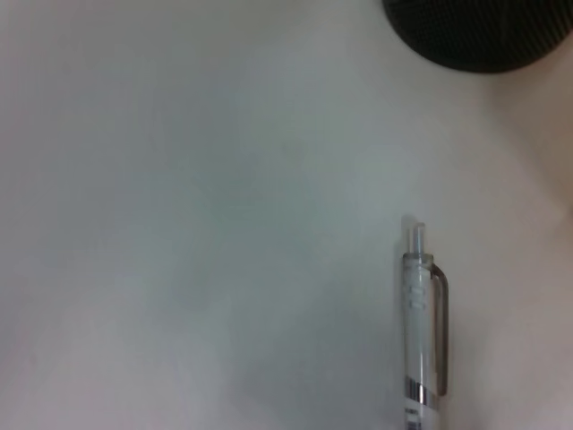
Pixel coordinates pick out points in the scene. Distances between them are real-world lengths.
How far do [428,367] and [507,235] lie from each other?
0.186 ft

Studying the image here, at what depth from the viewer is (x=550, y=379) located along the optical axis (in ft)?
0.63

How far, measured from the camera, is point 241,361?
0.20m

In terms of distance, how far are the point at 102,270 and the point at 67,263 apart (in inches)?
0.56

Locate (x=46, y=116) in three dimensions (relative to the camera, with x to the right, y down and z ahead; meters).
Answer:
(-0.100, -0.041, 0.223)

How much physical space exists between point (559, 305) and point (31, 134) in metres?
0.21

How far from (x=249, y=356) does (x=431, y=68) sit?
13.1 centimetres

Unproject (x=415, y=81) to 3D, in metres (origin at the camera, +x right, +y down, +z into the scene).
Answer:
(0.049, -0.053, 0.214)

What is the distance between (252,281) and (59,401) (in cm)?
8.4

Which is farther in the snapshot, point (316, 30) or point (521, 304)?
point (316, 30)

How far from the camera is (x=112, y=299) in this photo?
0.21 meters

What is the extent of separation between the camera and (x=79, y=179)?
0.713ft

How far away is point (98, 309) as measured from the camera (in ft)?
0.68

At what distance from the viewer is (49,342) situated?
0.21 m

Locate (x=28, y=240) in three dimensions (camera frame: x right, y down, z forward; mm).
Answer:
(-104, 9, 215)

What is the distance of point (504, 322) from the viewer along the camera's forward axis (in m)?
0.20

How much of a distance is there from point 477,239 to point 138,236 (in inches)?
5.09

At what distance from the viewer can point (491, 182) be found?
20.6 centimetres

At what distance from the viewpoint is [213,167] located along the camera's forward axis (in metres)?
0.21
